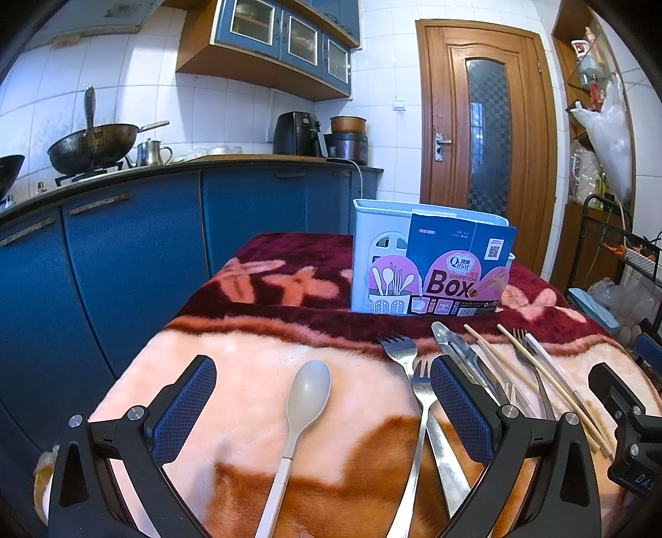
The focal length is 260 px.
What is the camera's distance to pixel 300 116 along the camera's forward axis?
3.555 ft

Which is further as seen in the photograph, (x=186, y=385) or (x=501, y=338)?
(x=501, y=338)

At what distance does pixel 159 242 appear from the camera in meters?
0.529

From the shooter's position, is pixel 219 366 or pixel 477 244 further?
pixel 477 244

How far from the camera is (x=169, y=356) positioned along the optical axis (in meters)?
0.189

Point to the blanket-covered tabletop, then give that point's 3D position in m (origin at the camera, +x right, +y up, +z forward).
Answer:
(248, 373), at (-0.059, -0.069, 0.181)

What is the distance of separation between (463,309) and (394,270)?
0.098 meters

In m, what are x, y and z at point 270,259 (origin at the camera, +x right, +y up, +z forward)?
(-0.090, 0.039, 0.413)

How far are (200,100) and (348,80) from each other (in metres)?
0.999

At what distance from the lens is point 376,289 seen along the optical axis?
10.04 inches

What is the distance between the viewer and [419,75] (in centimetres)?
112.3

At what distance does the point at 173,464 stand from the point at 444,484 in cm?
15.3

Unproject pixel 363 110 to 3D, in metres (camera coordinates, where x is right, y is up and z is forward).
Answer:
(0.252, 1.154, 1.415)

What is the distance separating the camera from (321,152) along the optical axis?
116.5 centimetres

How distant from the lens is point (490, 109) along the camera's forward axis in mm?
998

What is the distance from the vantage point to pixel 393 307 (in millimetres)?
261

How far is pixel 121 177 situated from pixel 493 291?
693mm
